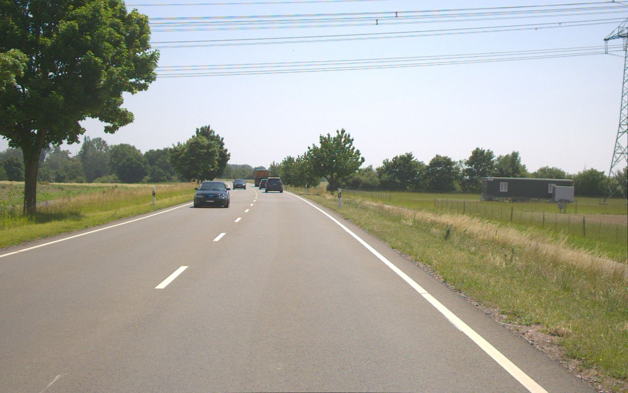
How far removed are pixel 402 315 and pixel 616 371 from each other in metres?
3.63

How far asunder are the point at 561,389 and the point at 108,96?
102ft

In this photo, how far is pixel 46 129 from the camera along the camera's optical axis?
3995 centimetres

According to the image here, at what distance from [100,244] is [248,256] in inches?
180

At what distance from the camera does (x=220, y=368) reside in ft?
29.1

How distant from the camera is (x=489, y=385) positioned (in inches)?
328

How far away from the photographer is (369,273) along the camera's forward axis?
17748mm

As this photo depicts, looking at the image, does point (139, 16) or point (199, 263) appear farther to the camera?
point (139, 16)

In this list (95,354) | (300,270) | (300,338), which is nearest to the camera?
(95,354)

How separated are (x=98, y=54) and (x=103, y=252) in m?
16.4

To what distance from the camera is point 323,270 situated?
60.2ft

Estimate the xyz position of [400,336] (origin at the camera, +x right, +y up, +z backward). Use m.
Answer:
(0.86, -1.39, -10.88)

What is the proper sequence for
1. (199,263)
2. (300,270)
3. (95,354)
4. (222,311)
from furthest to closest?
(199,263) → (300,270) → (222,311) → (95,354)

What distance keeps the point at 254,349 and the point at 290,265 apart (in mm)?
9057

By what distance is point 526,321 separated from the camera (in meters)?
12.3

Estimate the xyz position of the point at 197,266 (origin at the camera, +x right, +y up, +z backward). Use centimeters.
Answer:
(-190, -122, -1867)

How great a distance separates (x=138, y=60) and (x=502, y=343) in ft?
99.3

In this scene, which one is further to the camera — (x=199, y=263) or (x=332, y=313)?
(x=199, y=263)

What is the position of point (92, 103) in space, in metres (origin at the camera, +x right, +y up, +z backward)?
(-7.46, 2.99, -38.10)

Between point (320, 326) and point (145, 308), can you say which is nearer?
point (320, 326)

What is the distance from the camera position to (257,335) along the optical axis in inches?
427

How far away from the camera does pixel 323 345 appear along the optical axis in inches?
409

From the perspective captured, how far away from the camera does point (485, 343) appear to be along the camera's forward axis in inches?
414
